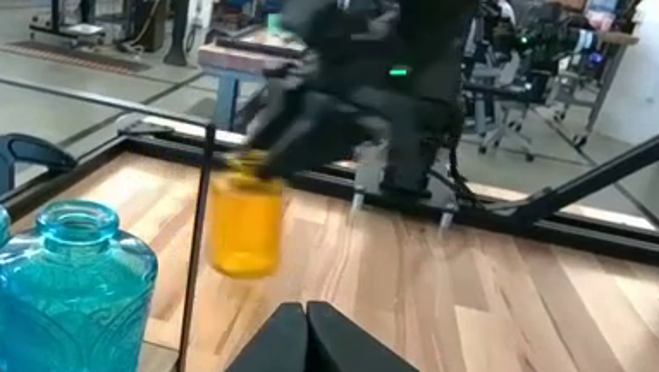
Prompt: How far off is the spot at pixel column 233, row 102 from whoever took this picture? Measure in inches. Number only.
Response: 69.6

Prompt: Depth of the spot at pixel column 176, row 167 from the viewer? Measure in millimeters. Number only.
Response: 700

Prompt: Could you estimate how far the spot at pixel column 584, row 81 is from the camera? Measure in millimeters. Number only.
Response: 4884

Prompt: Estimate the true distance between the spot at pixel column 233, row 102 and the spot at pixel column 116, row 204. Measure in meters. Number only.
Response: 1.235

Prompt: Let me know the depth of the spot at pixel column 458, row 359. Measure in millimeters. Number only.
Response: 434

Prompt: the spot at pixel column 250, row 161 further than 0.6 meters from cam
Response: No

